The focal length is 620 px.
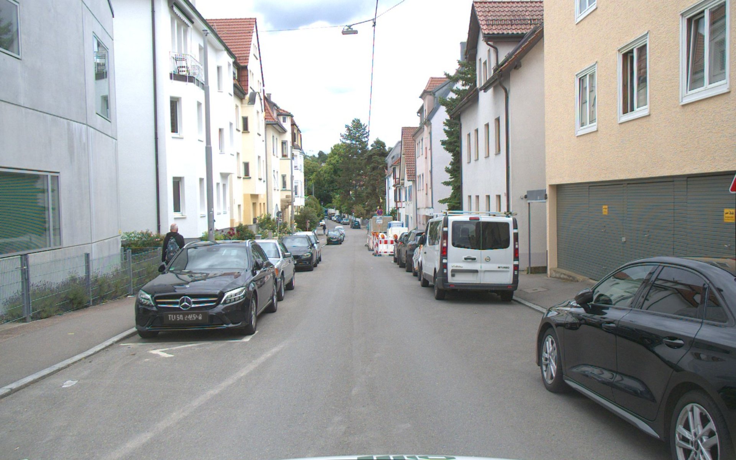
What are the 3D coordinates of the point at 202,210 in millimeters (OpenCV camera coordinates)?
(-7642, -685, 27513)

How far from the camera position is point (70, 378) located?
7214 mm

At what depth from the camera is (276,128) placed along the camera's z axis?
196 feet

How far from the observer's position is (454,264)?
14179 mm

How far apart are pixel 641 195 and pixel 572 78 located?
15.1 feet

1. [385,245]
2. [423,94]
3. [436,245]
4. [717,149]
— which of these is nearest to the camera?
[717,149]

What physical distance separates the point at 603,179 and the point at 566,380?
1017 centimetres

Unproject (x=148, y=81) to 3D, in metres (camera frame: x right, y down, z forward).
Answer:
(-8.91, -5.45, 24.48)

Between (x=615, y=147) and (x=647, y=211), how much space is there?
67.2 inches

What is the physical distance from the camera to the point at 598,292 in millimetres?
5515

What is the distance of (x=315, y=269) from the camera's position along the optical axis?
86.2 feet

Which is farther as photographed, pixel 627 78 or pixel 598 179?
pixel 598 179

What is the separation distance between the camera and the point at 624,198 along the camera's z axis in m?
14.0

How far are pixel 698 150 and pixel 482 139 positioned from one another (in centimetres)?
1701

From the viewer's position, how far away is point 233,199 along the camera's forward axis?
136 ft

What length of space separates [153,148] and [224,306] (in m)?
17.1

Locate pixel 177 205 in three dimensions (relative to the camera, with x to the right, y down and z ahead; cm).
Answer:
(-926, -95, 2912)

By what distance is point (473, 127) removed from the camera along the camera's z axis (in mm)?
29230

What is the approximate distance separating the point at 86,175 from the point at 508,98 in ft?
46.8

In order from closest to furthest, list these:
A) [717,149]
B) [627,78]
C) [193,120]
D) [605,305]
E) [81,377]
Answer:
[605,305] → [81,377] → [717,149] → [627,78] → [193,120]

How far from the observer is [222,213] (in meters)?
34.4

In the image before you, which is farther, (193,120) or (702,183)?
(193,120)

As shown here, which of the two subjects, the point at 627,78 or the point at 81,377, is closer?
the point at 81,377
